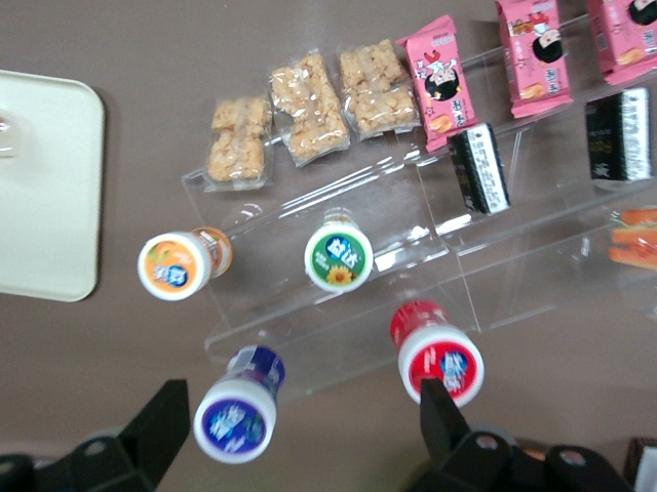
(1) Could you estimate how much farther the spot at pixel (89, 391) is from the camera than the blue-capped bottle at (238, 415)?
Solution: 25.2 cm
(2) Okay, the spot at pixel (340, 137) versus the red-capped bottle at (439, 354): which one's closer to the camera?
Solution: The red-capped bottle at (439, 354)
(3) the depth at the spot at pixel (56, 79)?
Solution: 45.7 cm
(4) Estimate depth: the spot at pixel (63, 69).
Solution: 46.0 cm
(5) Please estimate how far the red-capped bottle at (439, 354) lies from the blue-capped bottle at (238, 415).
Solution: 14.2 cm
